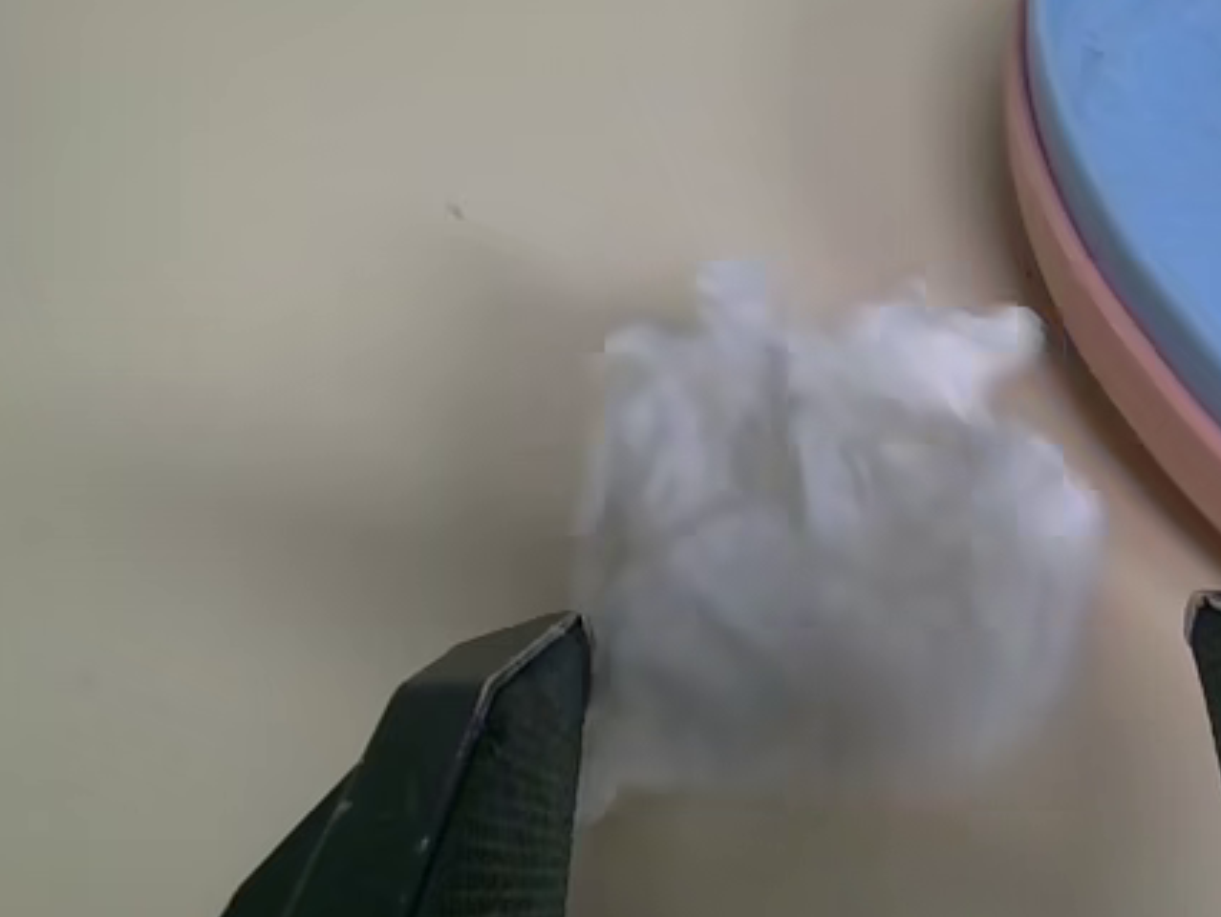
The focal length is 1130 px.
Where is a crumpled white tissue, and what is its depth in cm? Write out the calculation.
Position in the image: (829, 568)
Opposite edges: (581, 545), (1100, 530)
Size in the image = √((1100 - 581)² + (545 - 530)²) = 519 px
Real size ≈ 5.0 cm
Depth = focal length · real size / size in the image = 1130 · 5.0 / 519 = 10.9 cm
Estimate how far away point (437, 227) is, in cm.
15.7
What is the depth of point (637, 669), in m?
0.100
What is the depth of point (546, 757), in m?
0.083
